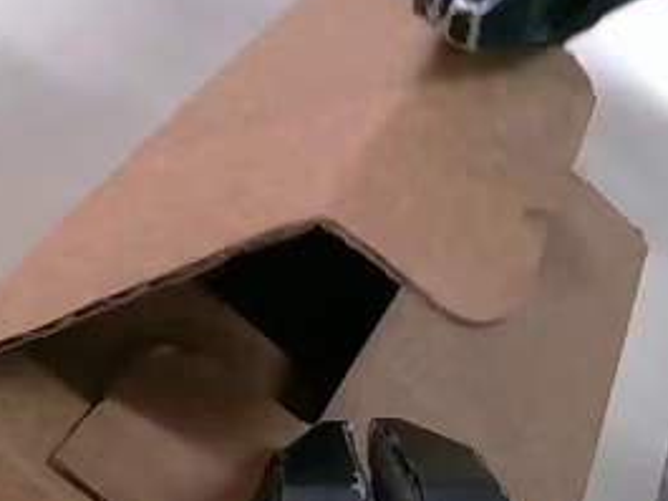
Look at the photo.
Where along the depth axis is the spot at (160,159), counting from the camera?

about 11.7cm

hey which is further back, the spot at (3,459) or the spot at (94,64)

the spot at (94,64)

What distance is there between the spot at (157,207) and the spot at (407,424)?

about 3.4cm

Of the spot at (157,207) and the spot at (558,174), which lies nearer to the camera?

the spot at (157,207)

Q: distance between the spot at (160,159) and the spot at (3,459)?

about 4.0cm

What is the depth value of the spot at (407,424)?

about 9.5cm

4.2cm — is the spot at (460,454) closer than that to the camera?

no

